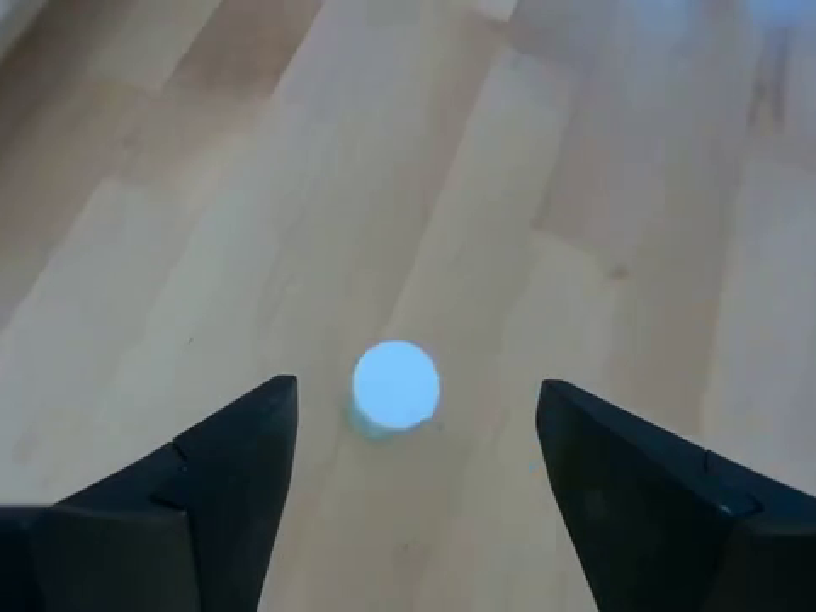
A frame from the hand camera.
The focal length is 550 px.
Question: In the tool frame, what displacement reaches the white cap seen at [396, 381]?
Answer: left: 2 mm, down: 21 mm, forward: 51 mm

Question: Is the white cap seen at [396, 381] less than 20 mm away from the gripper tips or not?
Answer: no

